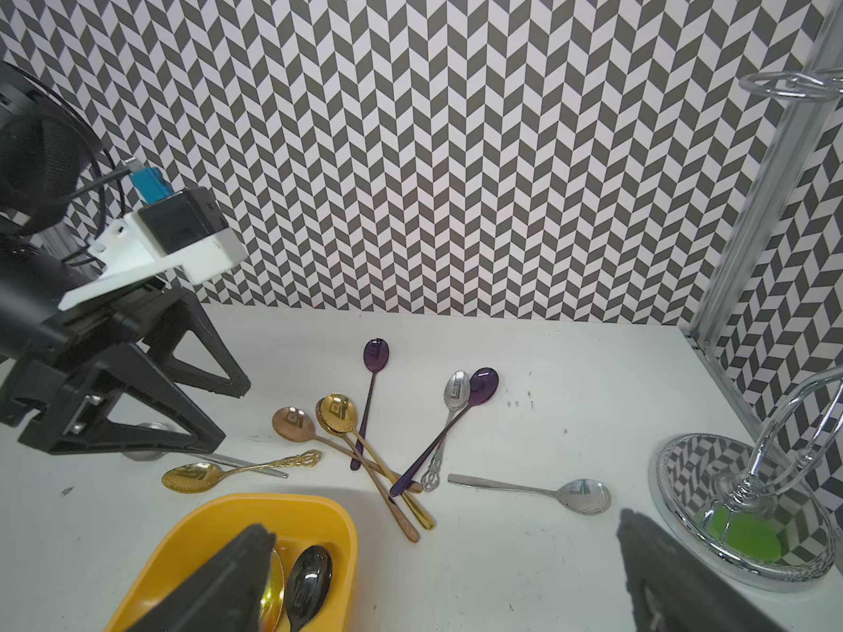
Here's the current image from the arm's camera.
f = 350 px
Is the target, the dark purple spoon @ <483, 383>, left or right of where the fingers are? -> Right, no doubt.
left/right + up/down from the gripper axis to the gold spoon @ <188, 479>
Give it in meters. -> The gripper should go 0.259m left and 0.226m down.
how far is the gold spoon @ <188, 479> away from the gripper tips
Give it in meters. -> Close to 0.407m.
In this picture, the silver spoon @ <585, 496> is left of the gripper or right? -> Easy: right.
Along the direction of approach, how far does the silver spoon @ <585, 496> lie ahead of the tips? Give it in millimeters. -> That'd be 203mm.
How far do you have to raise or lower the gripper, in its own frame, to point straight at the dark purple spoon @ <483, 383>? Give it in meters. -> Shift 0.195m down.
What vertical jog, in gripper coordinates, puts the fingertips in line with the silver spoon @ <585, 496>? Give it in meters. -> Move 0.230m down.
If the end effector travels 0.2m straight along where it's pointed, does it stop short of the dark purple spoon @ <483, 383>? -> yes
